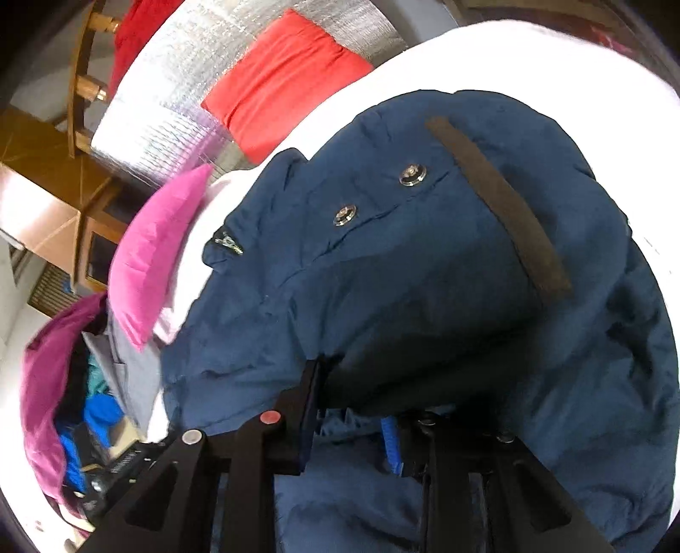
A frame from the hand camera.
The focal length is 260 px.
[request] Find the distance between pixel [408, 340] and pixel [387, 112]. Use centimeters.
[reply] My estimate is 18.3 centimeters.
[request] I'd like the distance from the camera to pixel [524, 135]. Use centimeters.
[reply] Somewhere near 8.3 centimeters.
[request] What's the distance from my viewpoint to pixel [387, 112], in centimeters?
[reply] Estimated at 16.9 centimeters.
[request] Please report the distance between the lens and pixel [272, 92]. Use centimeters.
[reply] Estimated at 47.4 centimeters.
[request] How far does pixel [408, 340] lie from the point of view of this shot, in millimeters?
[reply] The camera is 89 millimeters from pixel [408, 340].
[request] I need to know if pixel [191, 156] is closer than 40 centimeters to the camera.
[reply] nope
